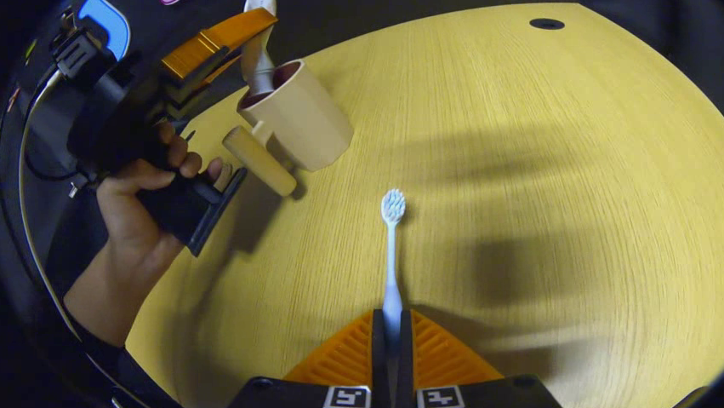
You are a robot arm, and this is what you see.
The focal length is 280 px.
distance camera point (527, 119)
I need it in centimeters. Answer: 19.1 cm
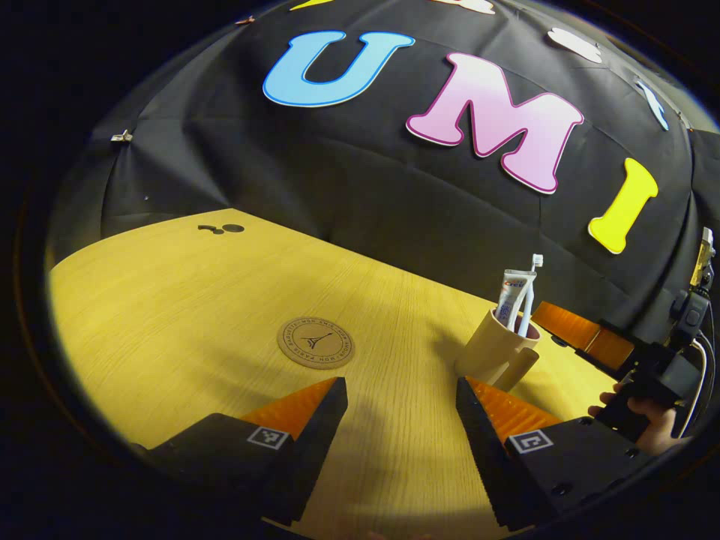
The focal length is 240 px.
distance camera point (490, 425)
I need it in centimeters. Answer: 7.6 cm
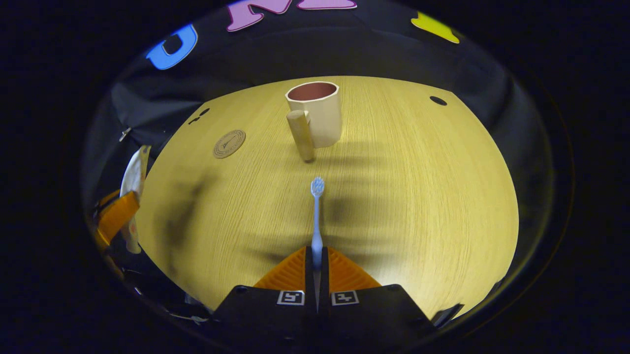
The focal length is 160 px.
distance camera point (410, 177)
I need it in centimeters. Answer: 20.5 cm
